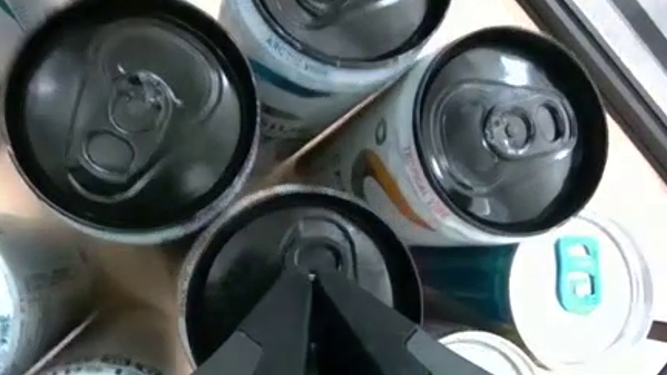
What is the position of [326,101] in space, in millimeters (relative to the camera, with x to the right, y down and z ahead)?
(-2, -23, 138)

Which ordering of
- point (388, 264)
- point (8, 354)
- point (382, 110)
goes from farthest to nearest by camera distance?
point (382, 110) → point (388, 264) → point (8, 354)

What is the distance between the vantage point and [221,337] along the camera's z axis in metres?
0.105

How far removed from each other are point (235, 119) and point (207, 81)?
0.035 ft

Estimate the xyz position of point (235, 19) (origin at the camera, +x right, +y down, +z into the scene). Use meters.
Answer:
(-0.025, -0.042, 0.124)

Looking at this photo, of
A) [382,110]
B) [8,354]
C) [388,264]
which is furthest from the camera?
[382,110]

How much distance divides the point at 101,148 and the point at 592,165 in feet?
0.399

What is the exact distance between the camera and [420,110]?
0.419 feet

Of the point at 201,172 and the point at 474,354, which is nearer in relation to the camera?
the point at 201,172

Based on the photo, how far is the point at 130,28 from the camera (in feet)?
0.350

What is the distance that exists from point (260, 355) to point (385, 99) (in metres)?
0.091

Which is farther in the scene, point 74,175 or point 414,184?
point 414,184

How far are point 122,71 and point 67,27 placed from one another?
1.5cm

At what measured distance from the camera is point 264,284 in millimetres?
109

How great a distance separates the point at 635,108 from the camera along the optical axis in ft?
1.286

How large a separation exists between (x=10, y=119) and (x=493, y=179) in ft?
0.368

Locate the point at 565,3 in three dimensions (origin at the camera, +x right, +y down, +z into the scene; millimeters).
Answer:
(163, -130, 385)

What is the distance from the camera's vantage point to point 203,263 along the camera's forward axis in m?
0.106

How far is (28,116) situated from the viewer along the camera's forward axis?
9.8 centimetres

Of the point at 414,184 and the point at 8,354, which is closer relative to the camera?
the point at 8,354

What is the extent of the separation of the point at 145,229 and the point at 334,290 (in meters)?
0.043

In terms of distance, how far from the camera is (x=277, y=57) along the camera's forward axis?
0.119 metres

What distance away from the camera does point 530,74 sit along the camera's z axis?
138 millimetres
